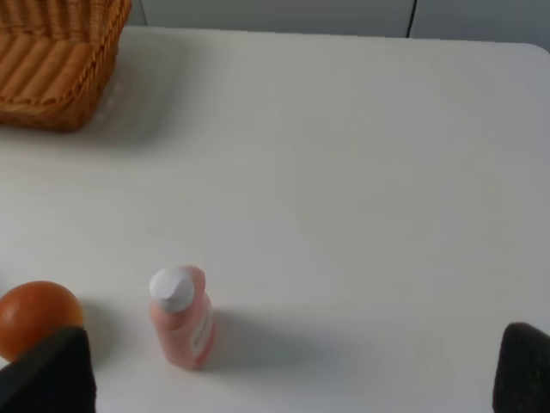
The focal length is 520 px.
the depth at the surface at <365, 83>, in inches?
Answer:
22.7 inches
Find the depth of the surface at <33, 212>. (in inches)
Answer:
18.8 inches
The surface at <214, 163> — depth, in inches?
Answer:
20.2 inches
